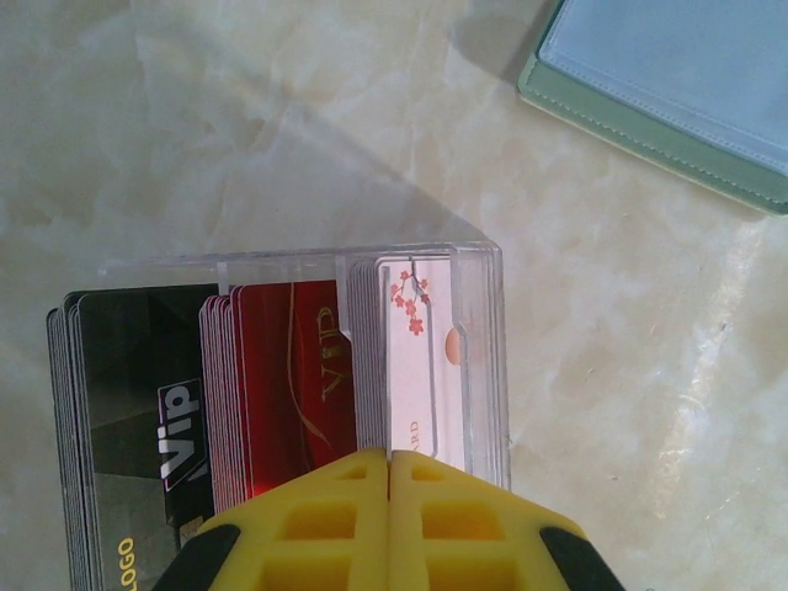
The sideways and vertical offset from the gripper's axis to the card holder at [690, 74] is 10.2 cm to the right and 6.9 cm up.
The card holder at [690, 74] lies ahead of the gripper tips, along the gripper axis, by 11.1 cm.
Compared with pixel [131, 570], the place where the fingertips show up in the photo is higher.
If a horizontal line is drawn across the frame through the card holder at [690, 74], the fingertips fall below it.
